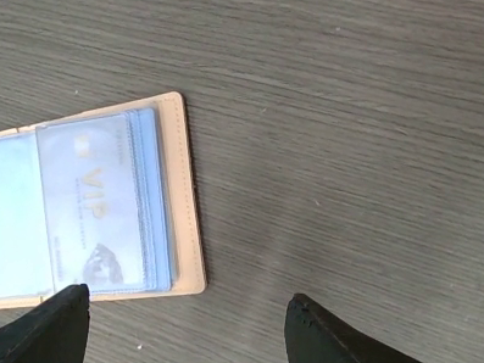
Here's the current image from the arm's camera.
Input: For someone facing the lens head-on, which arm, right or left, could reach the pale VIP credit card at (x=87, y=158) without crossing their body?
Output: right
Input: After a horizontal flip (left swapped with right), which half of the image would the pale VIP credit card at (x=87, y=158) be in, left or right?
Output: right
